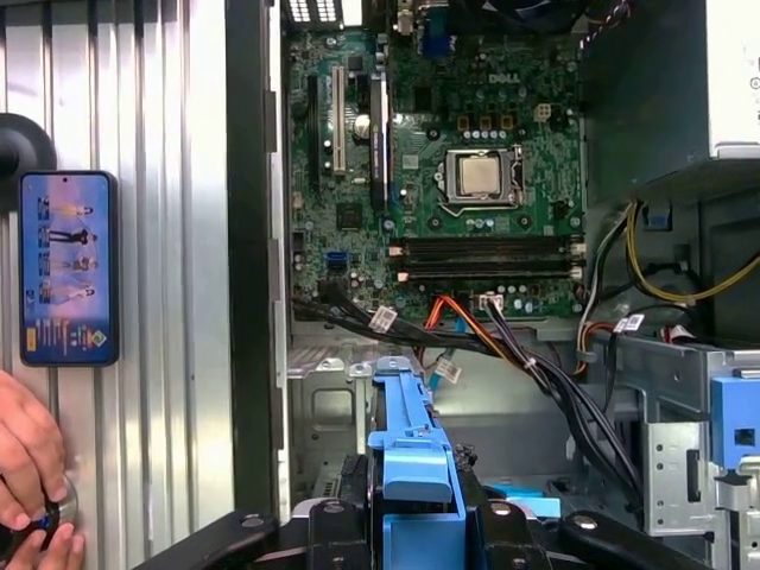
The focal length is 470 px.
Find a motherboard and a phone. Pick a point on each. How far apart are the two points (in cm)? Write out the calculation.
Motherboard: at (436, 184), depth ~ 39.2 cm
Phone: at (67, 208), depth ~ 39.2 cm
Gap in the image plane ~ 31.2 cm
Depth gap = 39.2 - 39.2 = 0.0 cm
Straight-line distance = sqrt(gap in the image plane**2 + depth gap**2) = sqrt(31.2**2 + 0.0**2) = 31.2 cm
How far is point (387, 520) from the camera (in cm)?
11.8
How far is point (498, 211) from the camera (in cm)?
39.3
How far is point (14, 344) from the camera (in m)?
0.398
